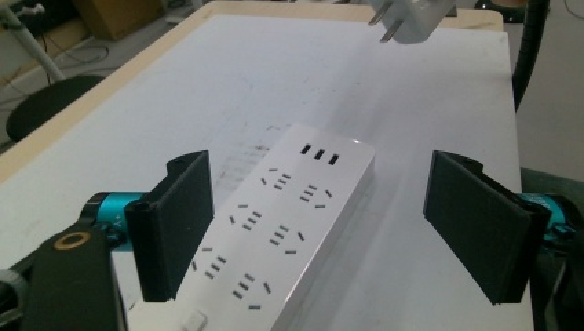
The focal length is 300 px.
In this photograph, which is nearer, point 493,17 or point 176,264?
point 176,264

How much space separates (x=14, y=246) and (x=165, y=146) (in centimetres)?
16.2

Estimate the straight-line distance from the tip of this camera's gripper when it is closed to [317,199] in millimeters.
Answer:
123

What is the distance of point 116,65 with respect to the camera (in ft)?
6.350

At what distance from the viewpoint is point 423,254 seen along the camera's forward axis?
226 mm

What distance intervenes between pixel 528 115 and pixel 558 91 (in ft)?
0.737

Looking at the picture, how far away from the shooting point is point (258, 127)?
1.133 feet

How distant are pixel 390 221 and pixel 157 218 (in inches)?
8.39

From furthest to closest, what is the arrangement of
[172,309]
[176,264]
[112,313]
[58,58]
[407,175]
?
1. [58,58]
2. [407,175]
3. [172,309]
4. [176,264]
5. [112,313]

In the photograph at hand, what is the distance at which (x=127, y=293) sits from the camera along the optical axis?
232 mm

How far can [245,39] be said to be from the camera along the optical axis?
0.497 meters

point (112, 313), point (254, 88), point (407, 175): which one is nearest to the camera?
point (112, 313)

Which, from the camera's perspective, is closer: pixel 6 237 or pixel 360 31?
pixel 6 237

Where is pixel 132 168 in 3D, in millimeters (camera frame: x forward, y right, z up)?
(324, -173, -4)

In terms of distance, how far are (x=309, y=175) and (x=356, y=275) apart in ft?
0.279

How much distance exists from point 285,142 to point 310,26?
12.16 inches

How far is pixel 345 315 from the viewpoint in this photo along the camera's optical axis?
204mm

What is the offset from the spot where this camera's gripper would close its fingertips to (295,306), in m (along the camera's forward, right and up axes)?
(0.090, -0.007, -0.089)

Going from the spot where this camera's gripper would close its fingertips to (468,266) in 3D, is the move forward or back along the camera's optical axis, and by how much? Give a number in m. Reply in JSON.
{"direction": "back", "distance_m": 0.027}

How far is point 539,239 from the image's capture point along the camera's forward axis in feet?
0.223

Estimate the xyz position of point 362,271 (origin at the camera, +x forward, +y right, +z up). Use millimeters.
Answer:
(223, 53, -79)

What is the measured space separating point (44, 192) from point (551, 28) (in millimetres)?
2229

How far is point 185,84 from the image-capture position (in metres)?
0.425

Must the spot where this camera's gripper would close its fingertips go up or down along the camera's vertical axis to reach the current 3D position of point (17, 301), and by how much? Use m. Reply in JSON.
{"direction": "down", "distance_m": 0.019}

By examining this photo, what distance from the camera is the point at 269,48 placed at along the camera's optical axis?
46.7cm

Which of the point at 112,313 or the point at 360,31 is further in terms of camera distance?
the point at 360,31

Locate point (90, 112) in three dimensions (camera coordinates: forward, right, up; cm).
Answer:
(42.5, -28.9, 7.6)
